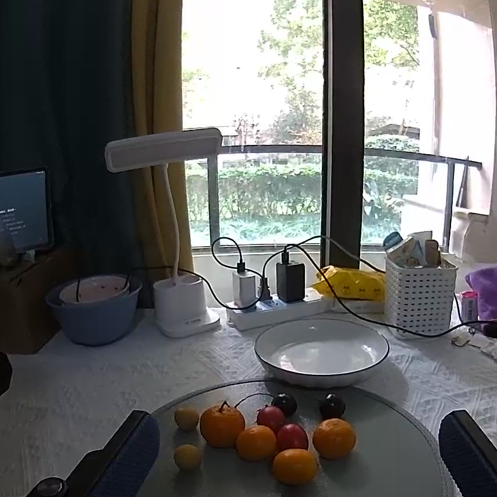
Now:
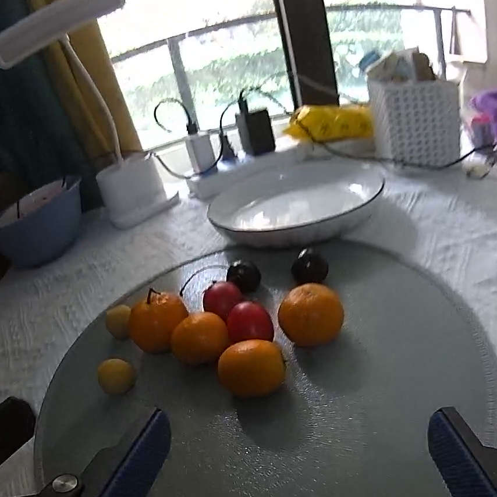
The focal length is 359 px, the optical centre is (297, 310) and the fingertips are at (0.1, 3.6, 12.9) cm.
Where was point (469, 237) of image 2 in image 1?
[445, 394]
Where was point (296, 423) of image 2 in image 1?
out of view
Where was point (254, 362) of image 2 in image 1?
[298, 463]
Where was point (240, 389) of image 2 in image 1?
[286, 479]
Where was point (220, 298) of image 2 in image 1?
[270, 417]
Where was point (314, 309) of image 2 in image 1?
[338, 435]
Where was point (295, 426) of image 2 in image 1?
out of view
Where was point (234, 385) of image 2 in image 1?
[283, 476]
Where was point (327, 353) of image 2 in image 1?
[341, 464]
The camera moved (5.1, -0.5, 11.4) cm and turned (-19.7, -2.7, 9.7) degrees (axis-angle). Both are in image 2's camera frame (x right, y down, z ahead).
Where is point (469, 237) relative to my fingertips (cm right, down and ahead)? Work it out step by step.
In image 1: (445, 394)
Lens distortion: too large to triangulate
Depth ≈ 28.3 cm
Right of the camera ≈ 15.1 cm
Down from the camera ≈ -6.4 cm
From the fingertips = (right, down, depth) - fingertips = (15.1, -6.4, 28.3) - (0.1, 3.6, 12.9) = (15.0, -10.0, 15.4) cm
Would the fingertips close on that exact spot? no
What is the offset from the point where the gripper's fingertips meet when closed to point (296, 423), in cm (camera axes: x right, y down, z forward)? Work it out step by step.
In image 1: out of view, so can't triangulate
Depth ≈ 18.3 cm
Right of the camera ≈ 0.0 cm
Down from the camera ≈ 6.0 cm
From the fingertips = (right, down, depth) - fingertips = (0.0, 6.0, 18.3) - (0.1, 3.6, 12.9) = (-0.1, 2.4, 5.4) cm
Would the fingertips close on that exact spot? no
